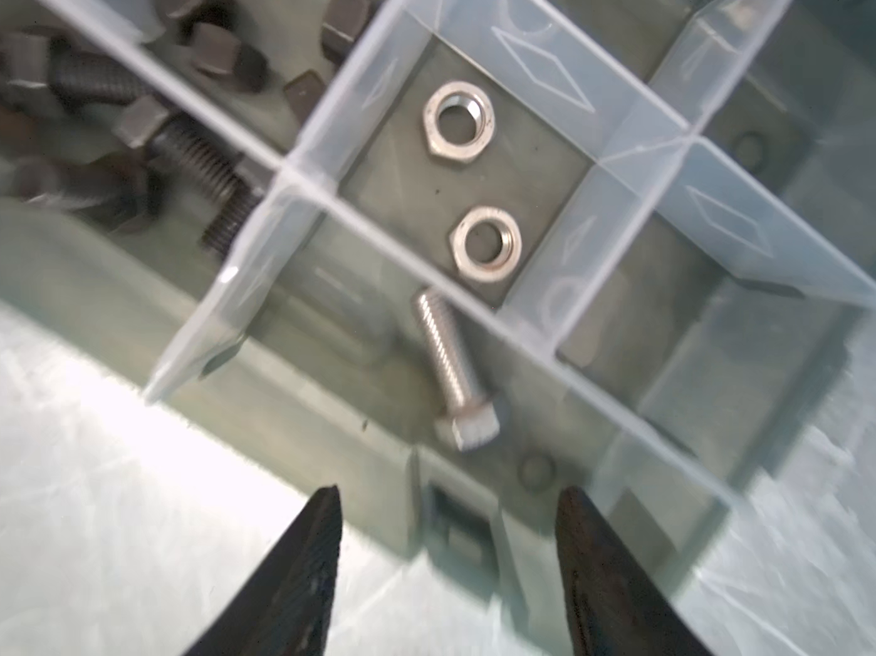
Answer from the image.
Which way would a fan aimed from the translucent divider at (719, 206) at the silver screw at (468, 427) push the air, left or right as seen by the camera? Left.
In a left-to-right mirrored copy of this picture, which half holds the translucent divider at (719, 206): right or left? Left.
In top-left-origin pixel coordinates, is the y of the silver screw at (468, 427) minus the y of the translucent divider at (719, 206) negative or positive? Positive.
